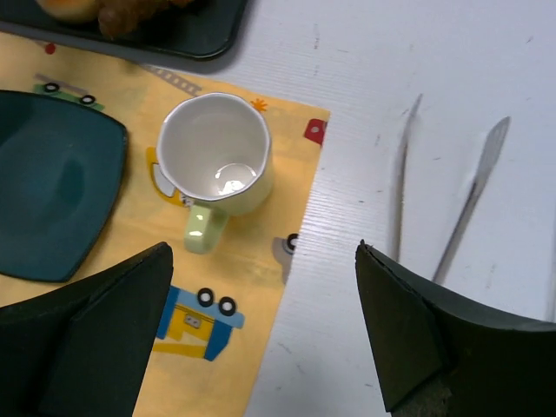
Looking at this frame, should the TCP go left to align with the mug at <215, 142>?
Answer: Yes.
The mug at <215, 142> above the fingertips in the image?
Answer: Yes.
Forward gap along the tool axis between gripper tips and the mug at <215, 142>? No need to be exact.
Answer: 15 centimetres.
